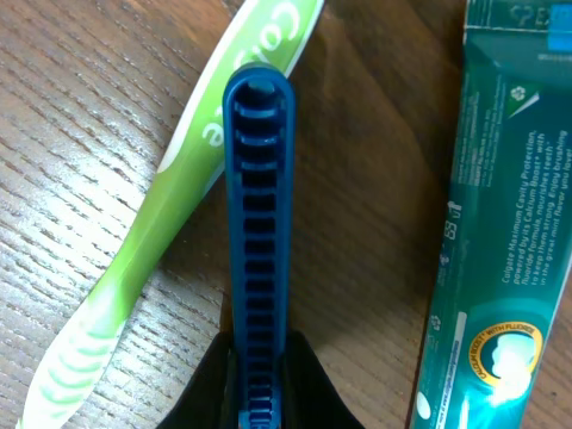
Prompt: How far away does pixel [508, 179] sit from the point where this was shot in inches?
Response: 3.0

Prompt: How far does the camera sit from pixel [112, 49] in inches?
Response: 2.8

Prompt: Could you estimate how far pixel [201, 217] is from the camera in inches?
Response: 3.3

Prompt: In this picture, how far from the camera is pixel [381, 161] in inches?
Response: 3.4

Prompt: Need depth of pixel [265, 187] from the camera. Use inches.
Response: 2.8

